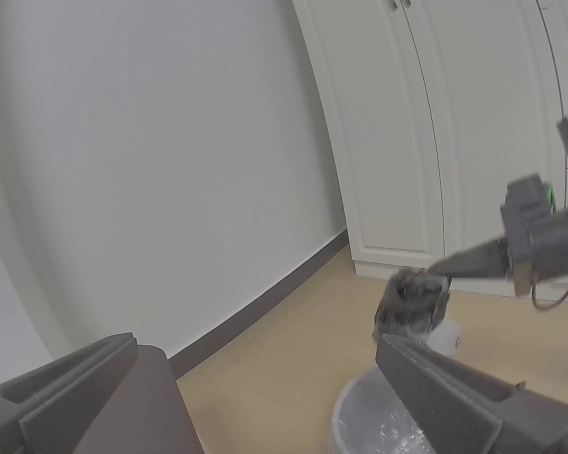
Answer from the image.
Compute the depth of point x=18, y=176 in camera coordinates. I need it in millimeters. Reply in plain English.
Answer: The camera sees point x=18, y=176 at a depth of 448 mm.
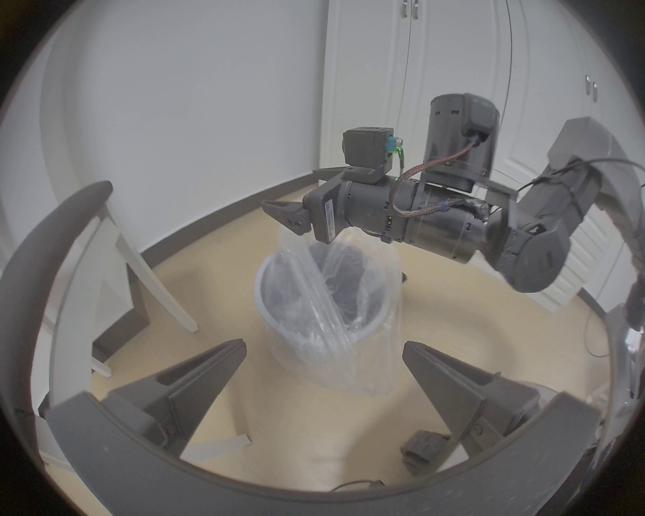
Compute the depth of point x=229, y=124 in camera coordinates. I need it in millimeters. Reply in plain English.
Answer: The camera sees point x=229, y=124 at a depth of 592 mm.
